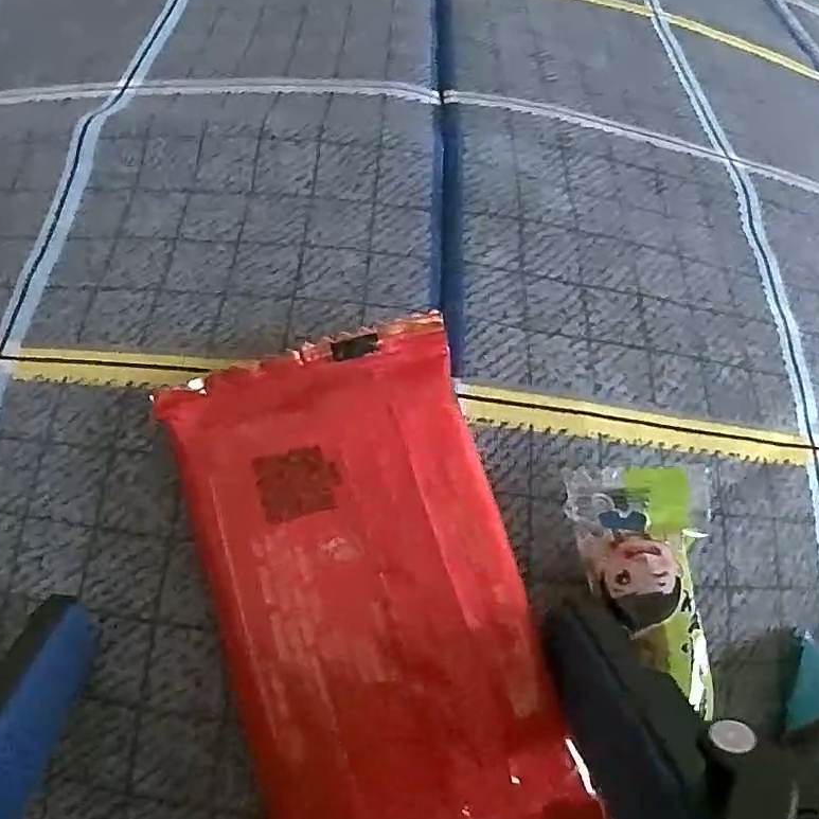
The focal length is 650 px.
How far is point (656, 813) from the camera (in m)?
0.06
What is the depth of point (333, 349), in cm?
13.4
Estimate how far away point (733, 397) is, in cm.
14.0
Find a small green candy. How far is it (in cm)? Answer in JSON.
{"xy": [652, 556], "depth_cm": 10.7}
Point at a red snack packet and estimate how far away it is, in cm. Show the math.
Position in the image: (355, 535)
Endpoints: (227, 675), (522, 583)
Size in the image = sqrt((522 - 227)^2 + (675 - 583)^2) = 309 px
Real size ≈ 5.4 cm
Distance from the camera = focal length * real size / size in the image = 650 * 5.4 / 309 = 11.4 cm
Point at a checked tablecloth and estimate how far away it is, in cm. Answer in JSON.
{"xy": [429, 185], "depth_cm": 16.7}
